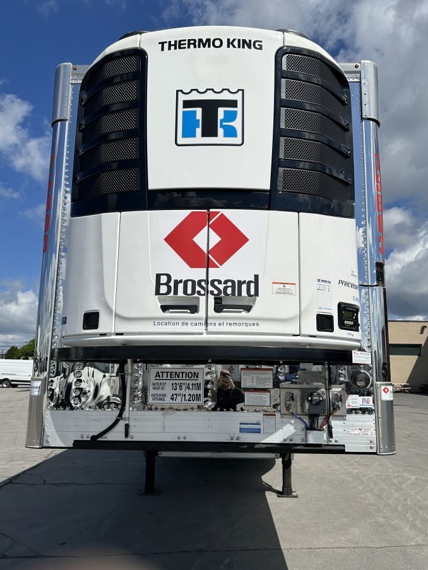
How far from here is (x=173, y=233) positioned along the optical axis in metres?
3.10

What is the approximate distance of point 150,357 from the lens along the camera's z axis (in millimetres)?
2979

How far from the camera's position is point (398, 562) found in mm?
3731

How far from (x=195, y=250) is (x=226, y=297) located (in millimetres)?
378

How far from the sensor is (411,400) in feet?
79.6

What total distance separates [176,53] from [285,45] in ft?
2.59

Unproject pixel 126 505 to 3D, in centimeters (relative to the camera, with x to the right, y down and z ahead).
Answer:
(-102, 256, 532)

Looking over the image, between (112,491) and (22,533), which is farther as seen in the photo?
(112,491)

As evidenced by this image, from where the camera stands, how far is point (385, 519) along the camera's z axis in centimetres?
479

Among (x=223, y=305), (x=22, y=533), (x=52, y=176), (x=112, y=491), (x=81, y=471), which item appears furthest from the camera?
(x=81, y=471)

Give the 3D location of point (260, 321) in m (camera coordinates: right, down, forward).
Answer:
(0.30, 0.23, 2.96)

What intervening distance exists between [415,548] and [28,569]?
3279 mm

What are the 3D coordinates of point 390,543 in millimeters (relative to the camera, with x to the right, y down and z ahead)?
(1604, 2351, 4142)

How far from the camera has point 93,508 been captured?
522 cm

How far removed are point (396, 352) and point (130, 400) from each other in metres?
32.5

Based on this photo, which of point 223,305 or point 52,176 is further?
point 52,176

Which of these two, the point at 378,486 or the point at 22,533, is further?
the point at 378,486

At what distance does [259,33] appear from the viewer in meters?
3.41

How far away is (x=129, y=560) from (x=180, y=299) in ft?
7.78

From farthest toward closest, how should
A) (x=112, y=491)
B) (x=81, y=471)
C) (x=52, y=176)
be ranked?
(x=81, y=471)
(x=112, y=491)
(x=52, y=176)

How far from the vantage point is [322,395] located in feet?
10.5

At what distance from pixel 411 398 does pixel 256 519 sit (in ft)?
78.2

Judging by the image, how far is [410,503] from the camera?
5344 mm
